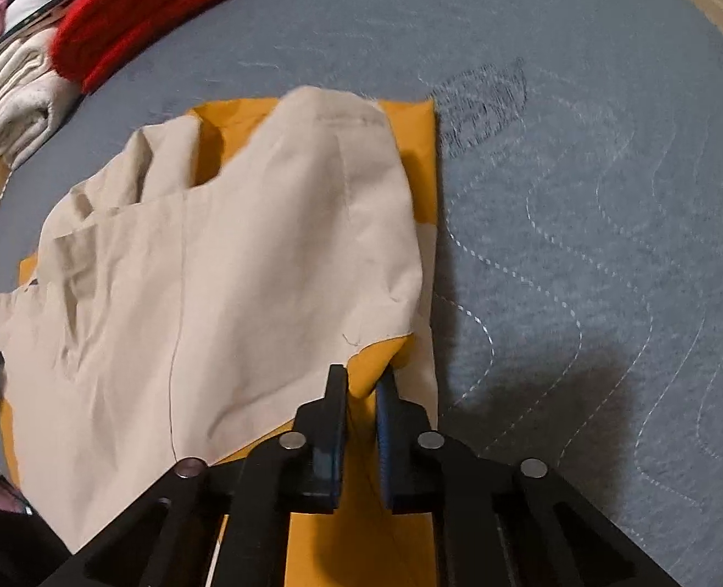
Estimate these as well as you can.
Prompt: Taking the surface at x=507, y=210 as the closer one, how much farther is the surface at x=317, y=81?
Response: by 83 mm

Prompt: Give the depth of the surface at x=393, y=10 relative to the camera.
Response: The depth is 268 mm.

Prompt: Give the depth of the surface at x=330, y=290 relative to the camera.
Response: That's 153 mm.

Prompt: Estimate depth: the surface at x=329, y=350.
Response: Approximately 150 mm.

